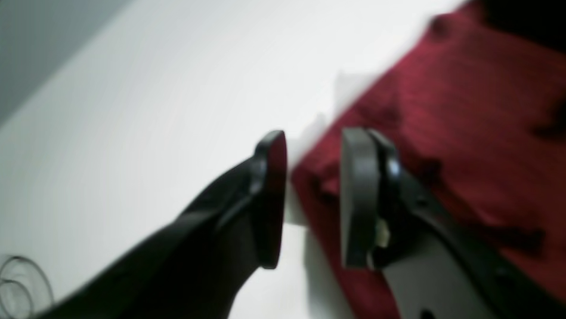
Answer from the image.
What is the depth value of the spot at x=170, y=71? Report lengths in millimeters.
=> 308 mm.
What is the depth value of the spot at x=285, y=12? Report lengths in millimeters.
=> 253 mm.
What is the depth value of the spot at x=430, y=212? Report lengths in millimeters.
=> 76 mm.
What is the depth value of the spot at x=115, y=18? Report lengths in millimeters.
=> 347 mm.
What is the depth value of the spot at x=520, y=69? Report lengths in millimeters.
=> 173 mm.
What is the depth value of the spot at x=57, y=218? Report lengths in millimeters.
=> 381 mm.
